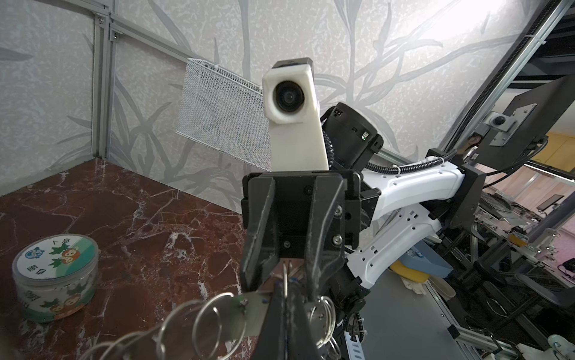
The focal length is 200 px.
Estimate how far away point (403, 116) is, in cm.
62.5
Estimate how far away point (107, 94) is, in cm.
59.1
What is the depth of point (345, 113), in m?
0.225
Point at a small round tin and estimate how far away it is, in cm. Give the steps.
Position in the image: (54, 268)
Endpoints: (49, 237), (68, 315)
Span in pixels = √((68 − 49)² + (315 − 237)²) = 80 px
True span ≈ 11.5 cm
Distance from the camera = focal length × true span ÷ span in pixels = 200 × 11.5 ÷ 80 = 28.8 cm
